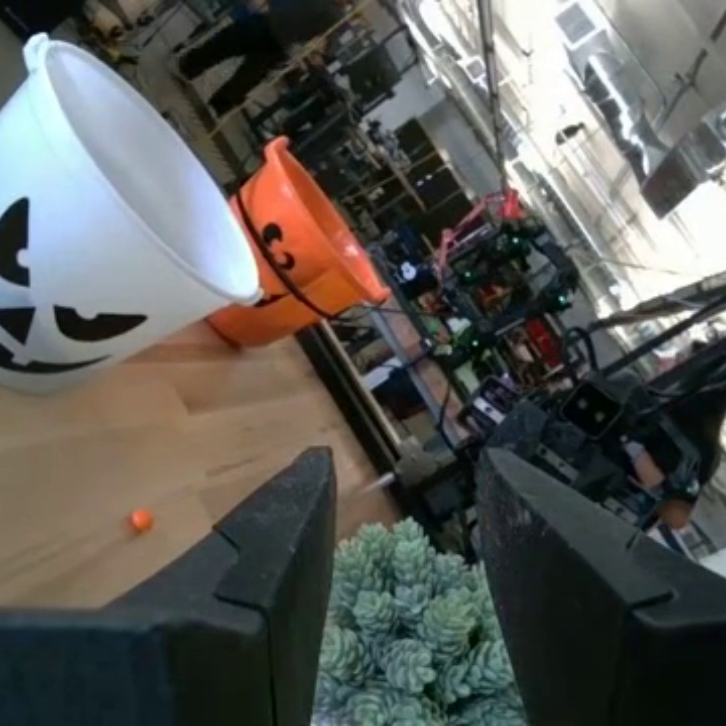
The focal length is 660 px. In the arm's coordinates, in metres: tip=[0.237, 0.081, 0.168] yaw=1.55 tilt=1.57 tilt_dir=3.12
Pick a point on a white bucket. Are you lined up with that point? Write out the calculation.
White bucket: pixel (73, 251)
Spot straight below the gripper: left of the image
Error right in the image ~ -0.082 m, ignoring height (the point only appears right of the landing spot because of the viewpoint)
Error up in the image ~ 0.173 m
Image right, in the arm's axes = (cos(yaw), sin(yaw)) = (cos(1.55), sin(1.55)) = (0.021, 1.000)
Image up, in the arm's axes = (-sin(yaw), cos(yaw)) = (-1.000, 0.021)
Move = error right * image right + error up * image up = -0.082 * (0.021, 1.000) + 0.173 * (-1.000, 0.021) = (-0.175, -0.078) m
New position = tip + move = (0.237, 0.081) + (-0.175, -0.078) = (0.062, 0.003) m
Length of the move = sqrt((-0.175)**2 + (-0.078)**2) = 0.192 m
Lined up (within 0.02 m)? 0.192 >= 0.02, so no
